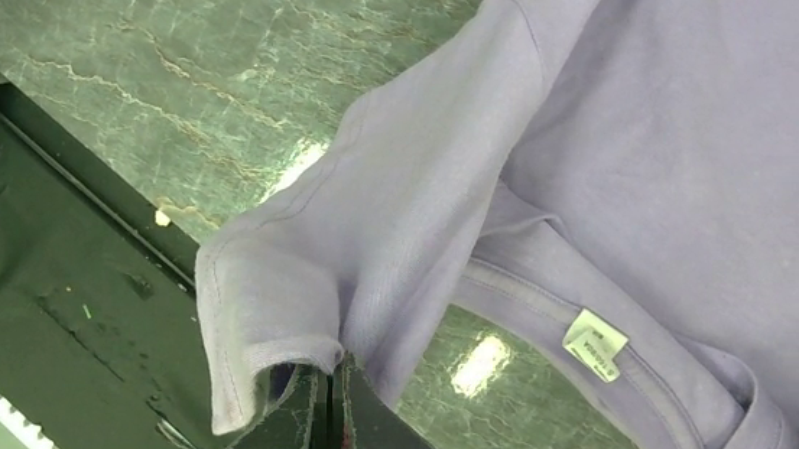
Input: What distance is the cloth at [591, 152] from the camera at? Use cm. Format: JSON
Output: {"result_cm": 27.0}
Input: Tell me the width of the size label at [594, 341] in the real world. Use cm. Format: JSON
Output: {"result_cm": 2.5}
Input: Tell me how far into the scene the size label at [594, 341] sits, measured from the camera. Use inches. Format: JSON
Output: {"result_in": 10.6}
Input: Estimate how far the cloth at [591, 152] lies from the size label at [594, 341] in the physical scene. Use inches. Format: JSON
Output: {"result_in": 3.6}
